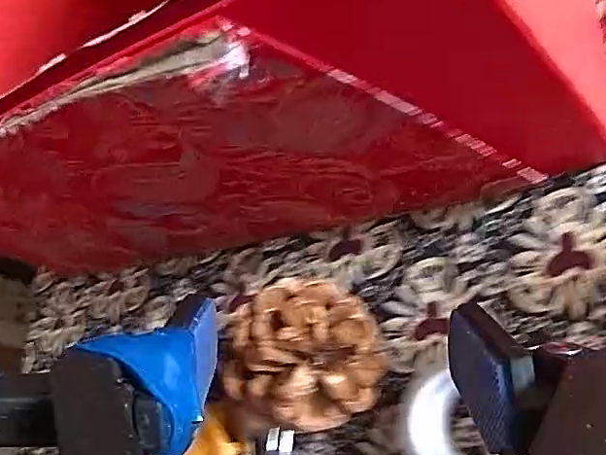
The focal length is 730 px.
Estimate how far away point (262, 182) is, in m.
0.221
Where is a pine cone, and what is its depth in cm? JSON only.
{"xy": [305, 364], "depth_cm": 20.4}
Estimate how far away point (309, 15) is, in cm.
14.0
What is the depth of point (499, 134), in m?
0.191
